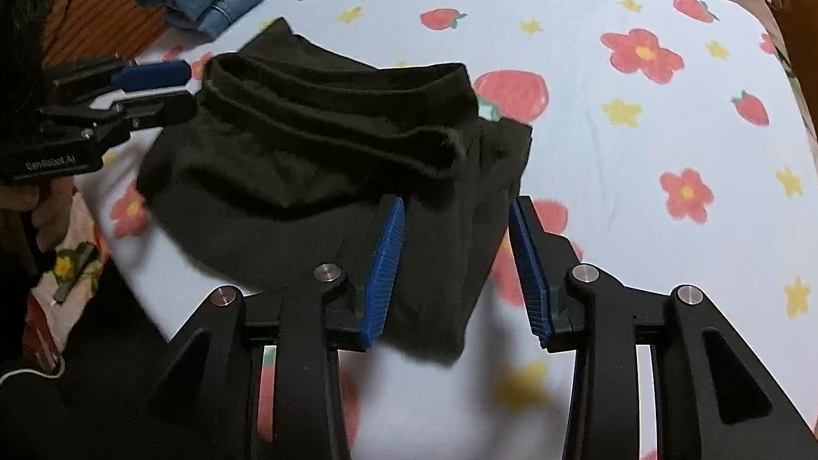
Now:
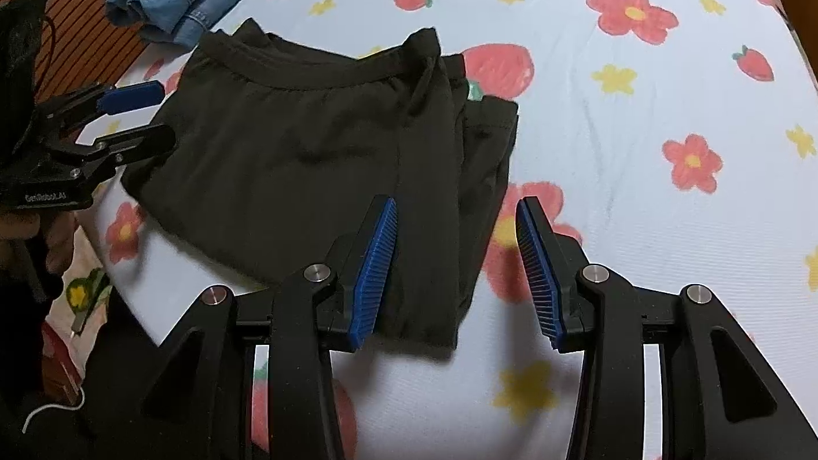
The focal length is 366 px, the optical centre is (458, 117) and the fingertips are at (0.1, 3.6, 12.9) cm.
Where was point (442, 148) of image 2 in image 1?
[464, 161]
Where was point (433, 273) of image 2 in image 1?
[450, 277]
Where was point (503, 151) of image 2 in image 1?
[516, 170]
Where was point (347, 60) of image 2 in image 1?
[371, 70]
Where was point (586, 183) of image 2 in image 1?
[589, 204]
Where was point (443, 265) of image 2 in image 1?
[455, 270]
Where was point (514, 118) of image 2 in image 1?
[528, 141]
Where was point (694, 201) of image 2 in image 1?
[685, 229]
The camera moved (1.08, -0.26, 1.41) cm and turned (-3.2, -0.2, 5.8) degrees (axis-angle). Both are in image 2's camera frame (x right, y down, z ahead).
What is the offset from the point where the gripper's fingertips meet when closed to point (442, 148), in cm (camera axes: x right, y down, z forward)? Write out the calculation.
Match in image 1: (464, 161)
Lens distortion: small
With the camera's turn undone = (464, 161) rotated by (3.2, 0.2, -5.8) degrees = (469, 140)
Parallax in x = 469 - 442 = 27 px
Pixels from centre = 469 - 458 = 11 px
Depth = (focal length × move right - pixels from centre × move ahead) / parallax = (366 × 1.08 - 11 × 1.41) / 27 = (395.28 - 15.51) / 27 = 379.77 / 27 = 14.1 cm
Right of the camera = (x - centre x) × depth / focal length = (442 - 458) × 14.1 / 366 = -0.6 cm
Down from the camera = (y - centre y) × depth / focal length = (148 - 117) × 14.1 / 366 = 1.2 cm
From the fingertips = (right, down, depth) - fingertips = (-0.6, 1.2, 14.1) - (0.1, 3.6, 12.9) = (-0.7, -2.4, 1.2) cm
Between the fingers? no
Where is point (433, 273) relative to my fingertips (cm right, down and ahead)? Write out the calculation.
Match in image 1: (450, 277)
Lens distortion: small
With the camera's turn undone = (450, 277) rotated by (3.2, 0.2, -5.8) degrees = (466, 253)
Parallax in x = 466 - 433 = 33 px
Pixels from centre = 466 - 458 = 8 px
Depth = (focal length × move right - pixels from centre × move ahead) / parallax = (366 × 1.08 - 8 × 1.41) / 33 = (395.28 - 11.28) / 33 = 384 / 33 = 11.6 cm
Right of the camera ≈ -0.8 cm
Down from the camera ≈ 5.3 cm
From the fingertips = (right, down, depth) - fingertips = (-0.8, 5.3, 11.6) - (0.1, 3.6, 12.9) = (-0.9, 1.7, -1.3) cm
Between the fingers? maybe
